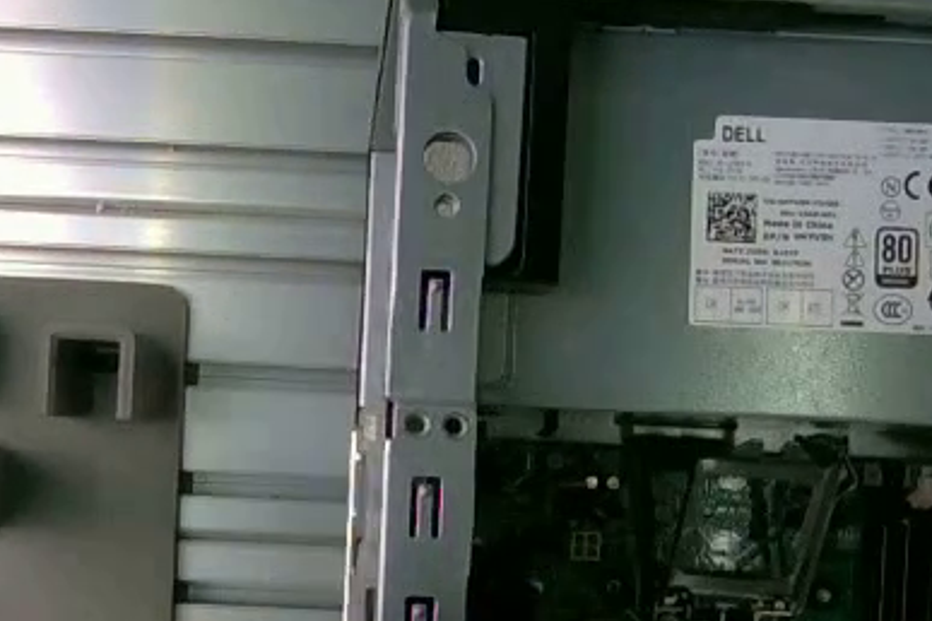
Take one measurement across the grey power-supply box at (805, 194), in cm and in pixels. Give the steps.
Physical size ≈ 7.7 cm
Opposite edges: (795, 418), (813, 35)
Size in pixels = √((813 - 795)² + (418 - 35)²) = 383 px
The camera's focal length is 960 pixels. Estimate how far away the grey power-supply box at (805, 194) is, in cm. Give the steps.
Depth = focal length · physical size / size in pixels = 960 · 7.7 / 383 = 19.3 cm
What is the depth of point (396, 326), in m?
0.175
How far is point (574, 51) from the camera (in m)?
0.190
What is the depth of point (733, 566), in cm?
32.7
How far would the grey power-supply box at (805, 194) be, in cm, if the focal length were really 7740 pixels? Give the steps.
Depth = focal length · physical size / size in pixels = 7740 · 7.7 / 383 = 155.6 cm
